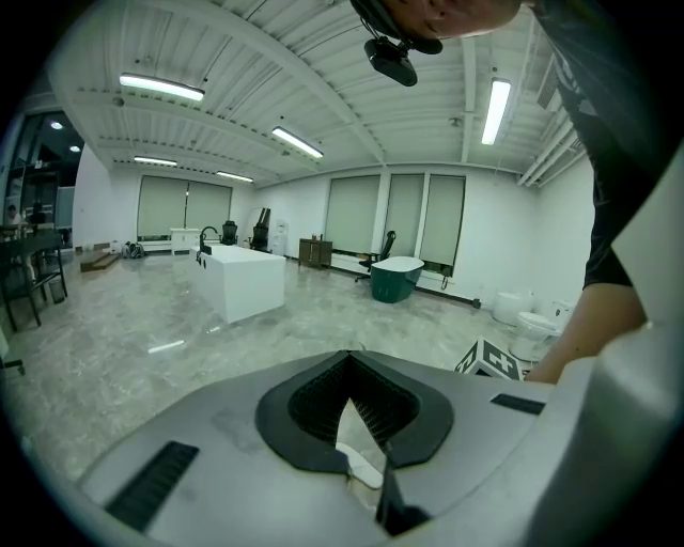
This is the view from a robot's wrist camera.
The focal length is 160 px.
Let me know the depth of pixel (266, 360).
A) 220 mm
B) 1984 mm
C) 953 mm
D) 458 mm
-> C) 953 mm
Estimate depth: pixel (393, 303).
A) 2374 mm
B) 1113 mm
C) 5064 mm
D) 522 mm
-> A) 2374 mm
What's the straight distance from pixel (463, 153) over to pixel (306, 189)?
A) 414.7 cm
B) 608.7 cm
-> A) 414.7 cm
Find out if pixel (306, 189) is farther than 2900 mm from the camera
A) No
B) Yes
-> B) Yes
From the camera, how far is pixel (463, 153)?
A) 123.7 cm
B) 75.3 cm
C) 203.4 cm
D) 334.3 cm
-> C) 203.4 cm
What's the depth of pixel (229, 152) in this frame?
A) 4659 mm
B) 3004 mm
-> B) 3004 mm
